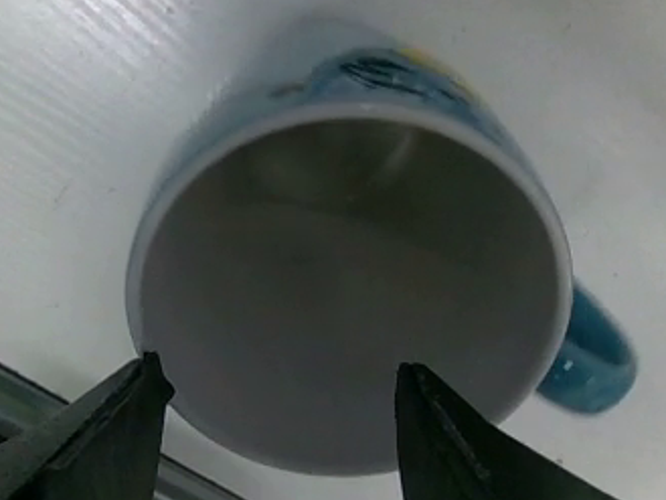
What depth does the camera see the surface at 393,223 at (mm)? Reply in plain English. Depth: 225 mm.
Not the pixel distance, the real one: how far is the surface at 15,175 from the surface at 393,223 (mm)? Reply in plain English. About 115 mm, straight-line.
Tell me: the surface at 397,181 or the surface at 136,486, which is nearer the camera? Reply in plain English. The surface at 136,486 is nearer.
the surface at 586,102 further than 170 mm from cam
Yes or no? yes
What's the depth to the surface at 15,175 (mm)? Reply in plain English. I'd say 238 mm.
